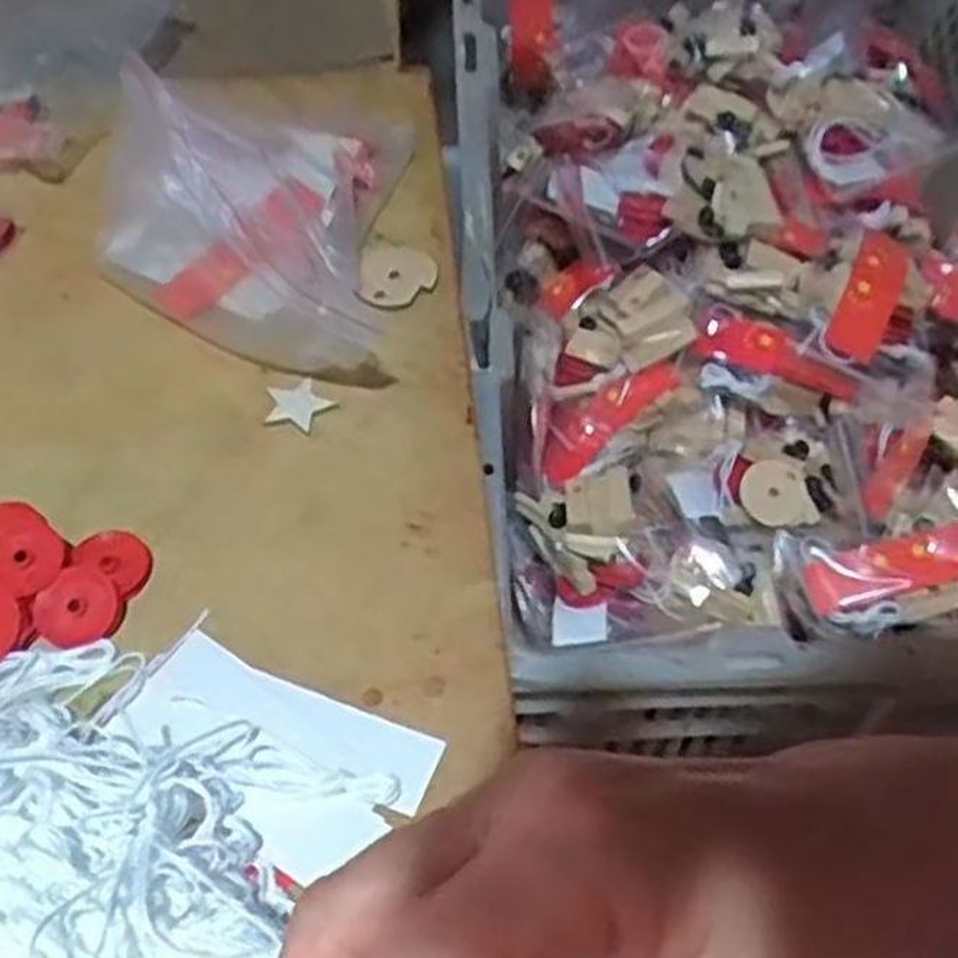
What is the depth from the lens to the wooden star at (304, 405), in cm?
42.7
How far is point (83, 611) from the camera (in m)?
0.363
